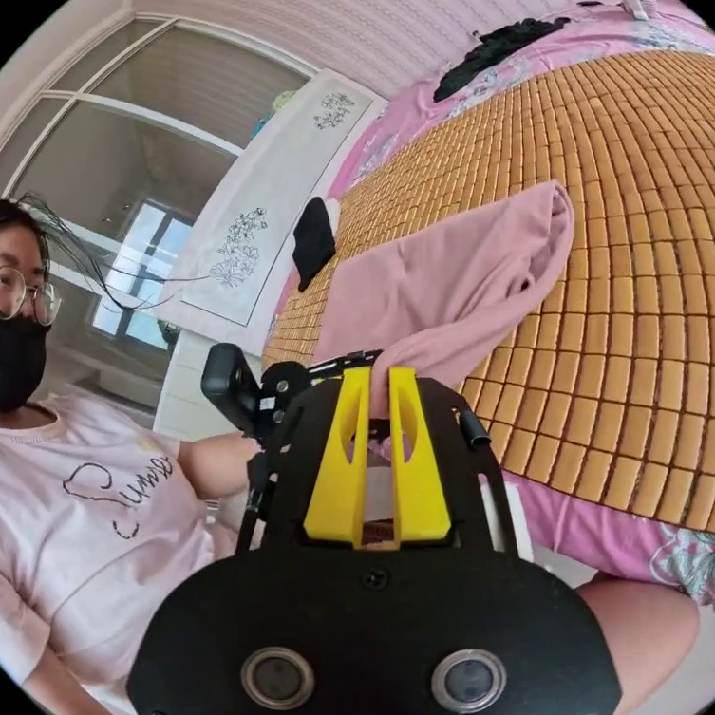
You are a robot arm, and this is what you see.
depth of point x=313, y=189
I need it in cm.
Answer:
143 centimetres
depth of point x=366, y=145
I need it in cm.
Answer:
140 centimetres
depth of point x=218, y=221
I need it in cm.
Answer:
125 centimetres
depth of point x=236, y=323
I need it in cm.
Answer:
136 centimetres
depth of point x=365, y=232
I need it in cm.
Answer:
81 centimetres
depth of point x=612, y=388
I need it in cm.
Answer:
18 centimetres
